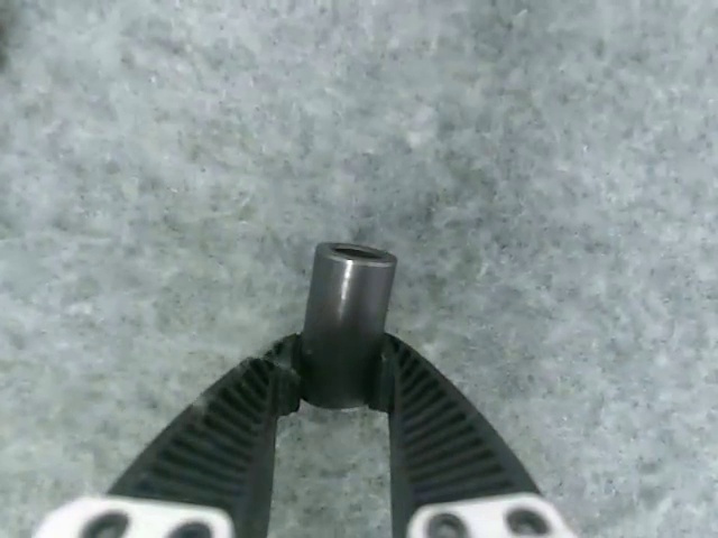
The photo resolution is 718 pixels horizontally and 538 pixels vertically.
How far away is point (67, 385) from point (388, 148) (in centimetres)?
10.3

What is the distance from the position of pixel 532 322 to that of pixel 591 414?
3.4 centimetres

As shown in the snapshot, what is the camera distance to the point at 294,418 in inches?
5.34

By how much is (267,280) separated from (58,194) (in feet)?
0.18

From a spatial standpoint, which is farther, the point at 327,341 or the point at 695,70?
the point at 695,70

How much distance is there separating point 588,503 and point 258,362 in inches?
4.29

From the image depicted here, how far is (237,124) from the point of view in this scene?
133mm

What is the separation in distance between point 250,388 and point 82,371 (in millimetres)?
53

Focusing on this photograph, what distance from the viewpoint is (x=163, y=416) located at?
131 millimetres

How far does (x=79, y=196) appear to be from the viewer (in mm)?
127

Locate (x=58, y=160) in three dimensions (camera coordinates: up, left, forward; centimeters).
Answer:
(2.7, 7.7, 12.6)

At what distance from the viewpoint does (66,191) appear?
0.416ft

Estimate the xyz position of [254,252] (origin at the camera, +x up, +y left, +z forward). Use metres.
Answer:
(0.004, 0.031, 0.134)

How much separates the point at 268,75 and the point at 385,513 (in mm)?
123

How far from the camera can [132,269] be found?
0.13 meters

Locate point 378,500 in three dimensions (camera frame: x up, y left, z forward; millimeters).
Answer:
(-64, -3, 140)

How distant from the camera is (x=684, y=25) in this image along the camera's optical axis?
0.494ft

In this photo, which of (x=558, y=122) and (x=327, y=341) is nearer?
(x=327, y=341)

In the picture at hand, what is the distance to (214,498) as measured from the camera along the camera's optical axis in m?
0.08

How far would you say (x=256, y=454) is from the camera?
0.09m
